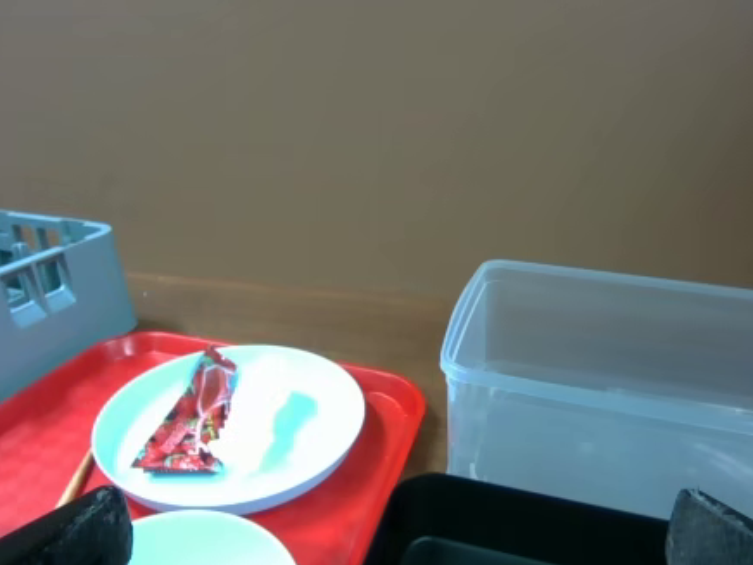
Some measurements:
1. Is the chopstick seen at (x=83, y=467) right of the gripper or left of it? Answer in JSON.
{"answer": "left"}
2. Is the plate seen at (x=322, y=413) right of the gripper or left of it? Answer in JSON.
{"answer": "left"}
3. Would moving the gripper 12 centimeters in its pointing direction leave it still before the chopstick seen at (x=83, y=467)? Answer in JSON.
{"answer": true}
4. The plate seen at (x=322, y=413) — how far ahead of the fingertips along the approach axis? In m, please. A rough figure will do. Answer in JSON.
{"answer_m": 0.27}
